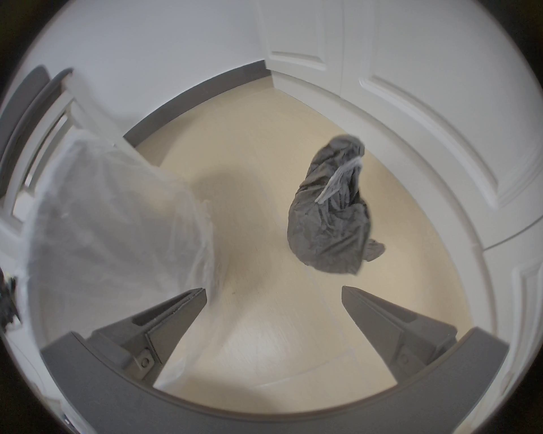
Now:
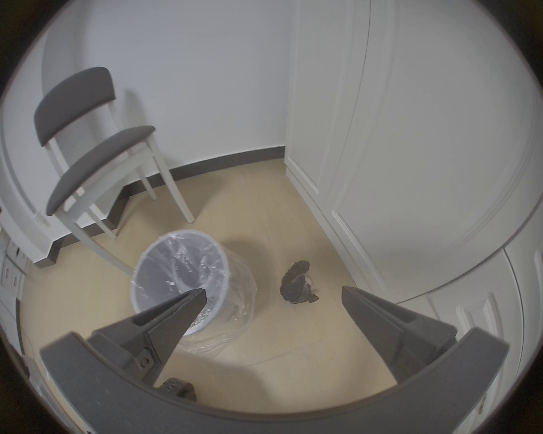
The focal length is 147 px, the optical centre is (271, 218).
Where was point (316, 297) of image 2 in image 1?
[381, 248]
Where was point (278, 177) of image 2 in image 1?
[265, 91]
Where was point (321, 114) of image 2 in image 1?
out of view
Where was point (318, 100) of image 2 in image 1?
out of view
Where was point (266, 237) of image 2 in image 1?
[254, 158]
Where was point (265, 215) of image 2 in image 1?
[249, 132]
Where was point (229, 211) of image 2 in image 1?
[199, 144]
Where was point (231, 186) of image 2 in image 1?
[202, 118]
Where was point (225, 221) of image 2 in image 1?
[193, 157]
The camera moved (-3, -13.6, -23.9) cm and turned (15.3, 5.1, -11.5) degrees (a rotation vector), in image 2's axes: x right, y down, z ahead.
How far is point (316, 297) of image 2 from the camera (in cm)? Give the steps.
Same point in image 1: (381, 248)
Lens distortion: too large to triangulate
Estimated depth ~ 37.8 cm
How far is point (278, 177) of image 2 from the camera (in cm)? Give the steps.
Same point in image 1: (265, 91)
Lens distortion: too large to triangulate
Estimated depth ~ 86.2 cm
